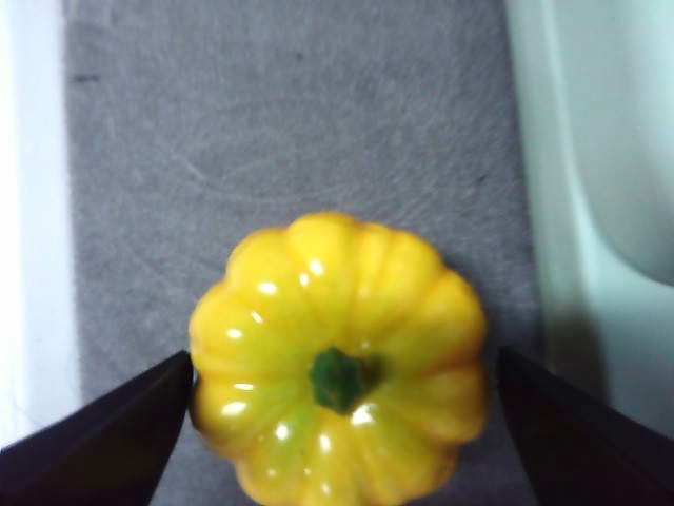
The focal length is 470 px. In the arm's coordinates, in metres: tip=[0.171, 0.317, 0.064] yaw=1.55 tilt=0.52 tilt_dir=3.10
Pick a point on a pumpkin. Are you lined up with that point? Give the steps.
Pumpkin: at (339, 364)
Spot straight below the gripper: (349, 365)
Offset right in the picture ≈ -0.003 m
Offset up in the picture ≈ 0.003 m
Picture right, in the arm's axes = (cos(yaw), sin(yaw)) = (cos(1.55), sin(1.55)) = (0.021, 1.000)
Picture up, in the arm's axes = (-sin(yaw), cos(yaw)) = (-1.000, 0.021)
Move = offset right × picture right + offset up × picture up = -0.003 × (0.021, 1.000) + 0.003 × (-1.000, 0.021) = (-0.003, -0.003) m
Target = tip + move = (0.171, 0.317) + (-0.003, -0.003) = (0.168, 0.314) m
Length of the move = √((-0.003)² + (-0.003)²) = 0.004 m
Lined up (within 0.02 m)? 0.004 < 0.02, so yes
